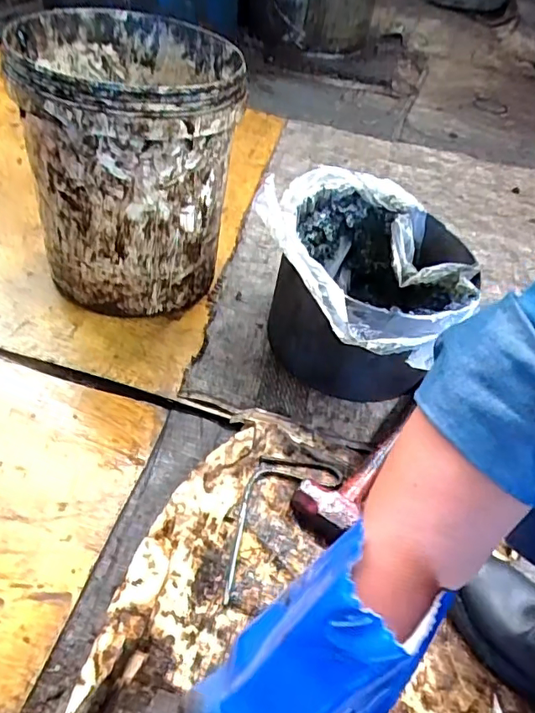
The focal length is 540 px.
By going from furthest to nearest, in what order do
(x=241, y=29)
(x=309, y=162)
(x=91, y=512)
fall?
(x=241, y=29)
(x=309, y=162)
(x=91, y=512)

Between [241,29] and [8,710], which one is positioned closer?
[8,710]

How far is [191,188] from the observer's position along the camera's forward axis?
2.300ft

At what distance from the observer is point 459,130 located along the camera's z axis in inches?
47.77

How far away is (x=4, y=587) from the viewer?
0.55m

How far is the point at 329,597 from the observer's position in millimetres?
240

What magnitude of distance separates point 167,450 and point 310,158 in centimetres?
73.3

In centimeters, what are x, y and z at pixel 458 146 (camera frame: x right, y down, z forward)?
(42.1, -46.2, 118.5)

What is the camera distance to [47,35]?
78.3 cm

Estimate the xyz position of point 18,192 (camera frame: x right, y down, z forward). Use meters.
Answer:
(-0.485, -0.319, 1.040)

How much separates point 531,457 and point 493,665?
395 mm

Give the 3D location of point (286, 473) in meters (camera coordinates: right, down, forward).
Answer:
(0.024, 0.146, 0.668)

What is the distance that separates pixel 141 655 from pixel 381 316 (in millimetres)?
440

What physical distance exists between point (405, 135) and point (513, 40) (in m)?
0.53

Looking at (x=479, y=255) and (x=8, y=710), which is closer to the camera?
(x=8, y=710)

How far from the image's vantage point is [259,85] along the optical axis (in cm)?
132.5

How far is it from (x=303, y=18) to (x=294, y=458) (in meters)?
1.18

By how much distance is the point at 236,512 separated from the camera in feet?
2.06

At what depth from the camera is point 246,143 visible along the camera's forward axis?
1.18m

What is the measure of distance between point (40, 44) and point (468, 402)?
0.81 metres

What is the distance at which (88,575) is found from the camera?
1.853 ft

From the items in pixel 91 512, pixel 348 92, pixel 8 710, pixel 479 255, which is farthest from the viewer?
pixel 348 92

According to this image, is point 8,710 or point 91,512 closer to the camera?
point 8,710
